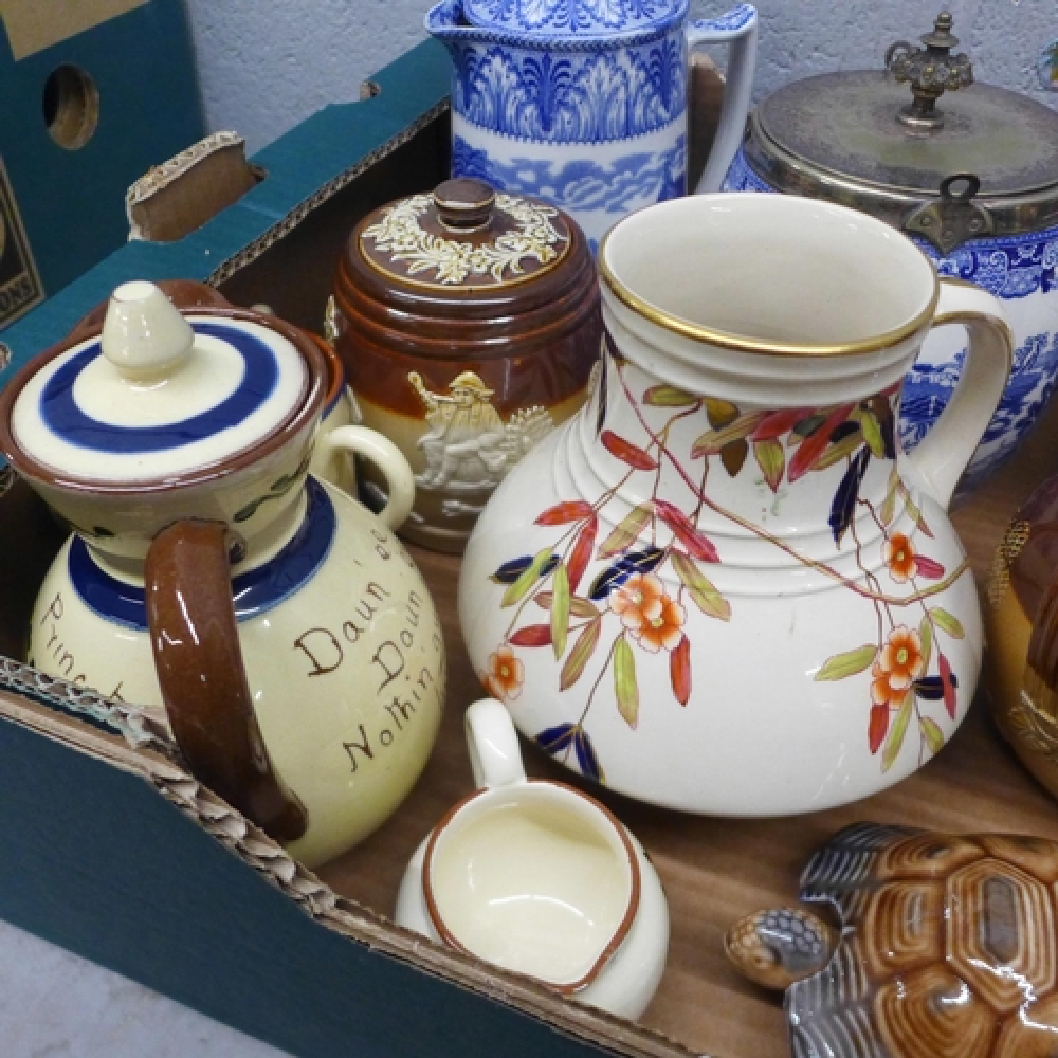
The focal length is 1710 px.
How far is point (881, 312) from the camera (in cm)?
56.1
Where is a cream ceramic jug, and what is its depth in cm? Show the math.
Location: (743, 521)
Opposite edges: (671, 805), (824, 204)
Size in pixels = √((824 - 671)² + (805 - 204)²) = 620 px
True size ≈ 20.1 cm
Depth = focal length · true size / size in pixels = 1710 · 20.1 / 620 = 55.4 cm
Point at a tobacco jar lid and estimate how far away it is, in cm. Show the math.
Location: (464, 240)
Opposite edges: (356, 240), (570, 238)
Size in pixels = √((570 - 356)² + (240 - 238)²) = 214 px
True size ≈ 8.2 cm
Depth = focal length · true size / size in pixels = 1710 · 8.2 / 214 = 65.5 cm
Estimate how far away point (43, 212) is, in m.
0.88
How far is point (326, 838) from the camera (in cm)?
56.3
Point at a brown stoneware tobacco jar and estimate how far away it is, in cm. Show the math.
Location: (464, 339)
Opposite edges: (447, 551), (481, 183)
Size in pixels = √((481 - 447)² + (551 - 183)²) = 370 px
True size ≈ 14.2 cm
Depth = focal length · true size / size in pixels = 1710 · 14.2 / 370 = 65.6 cm
